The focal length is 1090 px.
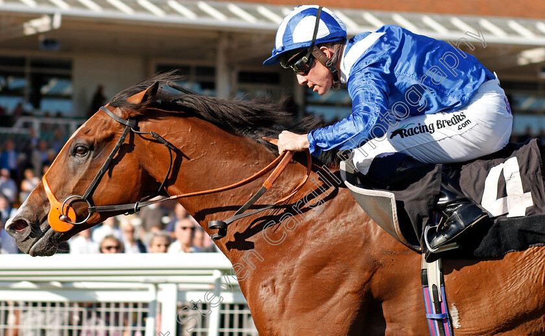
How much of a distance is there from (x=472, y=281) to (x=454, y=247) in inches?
6.7

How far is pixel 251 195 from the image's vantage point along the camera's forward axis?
5.10 meters

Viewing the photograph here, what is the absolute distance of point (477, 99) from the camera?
4828 millimetres

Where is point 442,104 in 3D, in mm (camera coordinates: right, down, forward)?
(750, -277, 4797)

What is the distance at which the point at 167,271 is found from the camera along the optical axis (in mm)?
6781

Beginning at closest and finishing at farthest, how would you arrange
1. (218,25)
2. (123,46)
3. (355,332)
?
1. (355,332)
2. (218,25)
3. (123,46)

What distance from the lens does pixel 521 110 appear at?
29.1m

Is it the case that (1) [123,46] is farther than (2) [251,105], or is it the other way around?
(1) [123,46]

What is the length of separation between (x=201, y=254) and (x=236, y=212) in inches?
70.0

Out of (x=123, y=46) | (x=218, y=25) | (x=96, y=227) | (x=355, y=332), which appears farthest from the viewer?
(x=123, y=46)

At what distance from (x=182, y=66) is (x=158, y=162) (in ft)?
74.9

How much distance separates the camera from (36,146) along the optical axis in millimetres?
18656

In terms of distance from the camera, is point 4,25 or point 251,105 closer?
point 251,105

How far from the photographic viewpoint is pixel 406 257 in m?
4.57

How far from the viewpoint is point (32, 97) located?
1021 inches

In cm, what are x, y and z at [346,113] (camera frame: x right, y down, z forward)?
(184, -136, 2720)

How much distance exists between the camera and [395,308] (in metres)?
4.55

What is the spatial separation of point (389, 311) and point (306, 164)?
947 millimetres

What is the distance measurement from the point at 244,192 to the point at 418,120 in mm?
883

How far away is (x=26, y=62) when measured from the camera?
26.2 meters

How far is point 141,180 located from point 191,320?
6.81ft

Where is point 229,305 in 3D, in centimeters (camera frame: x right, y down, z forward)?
(-29, 91, 720)
